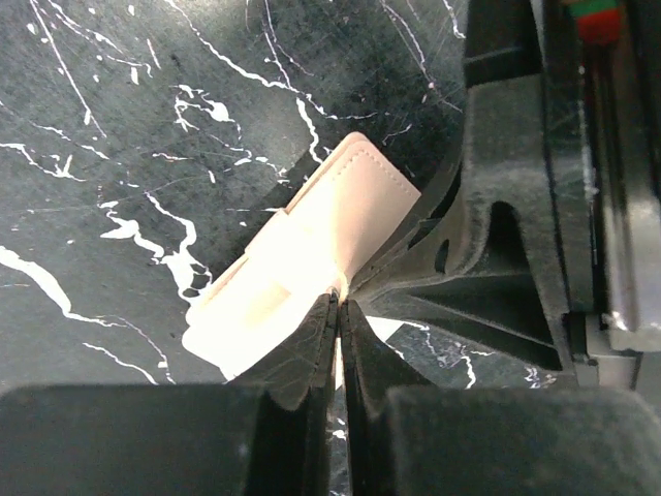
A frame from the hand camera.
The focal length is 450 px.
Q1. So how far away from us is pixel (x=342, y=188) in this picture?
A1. About 6.4 in

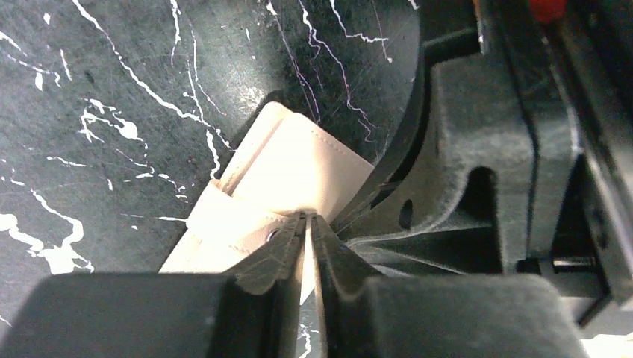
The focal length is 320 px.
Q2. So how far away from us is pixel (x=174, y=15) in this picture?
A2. About 4.2 in

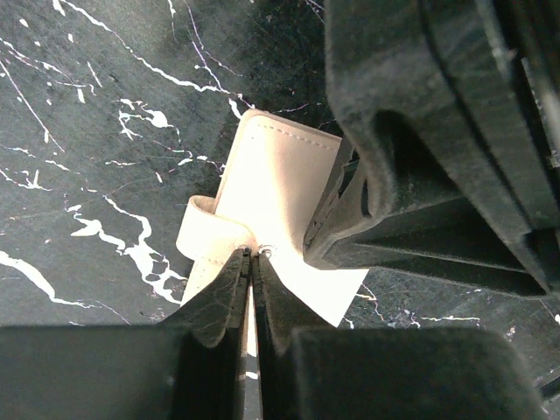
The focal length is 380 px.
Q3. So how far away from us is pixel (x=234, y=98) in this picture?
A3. About 5.6 in

